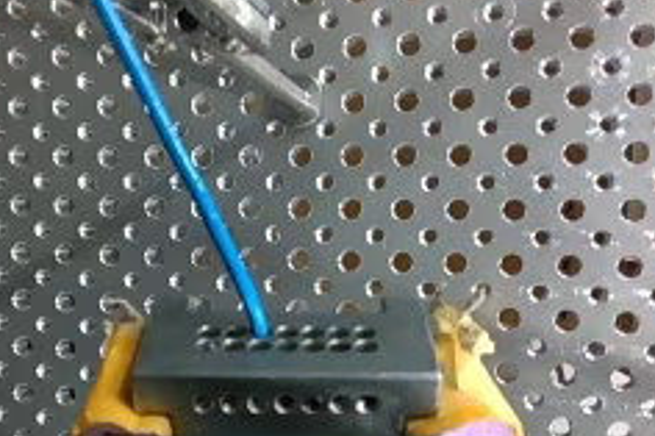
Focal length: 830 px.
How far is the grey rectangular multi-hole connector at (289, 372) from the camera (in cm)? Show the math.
Physical size ≈ 4.3 cm
Opposite edges: (133, 380), (438, 366)
Apparent size = √((438 − 133)² + (380 − 366)²) = 305 px
Distance = focal length × physical size ÷ apparent size = 830 × 4.3 ÷ 305 = 11.7 cm
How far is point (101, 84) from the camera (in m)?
0.34
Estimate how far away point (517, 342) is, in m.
0.31
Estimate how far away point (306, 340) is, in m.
0.12
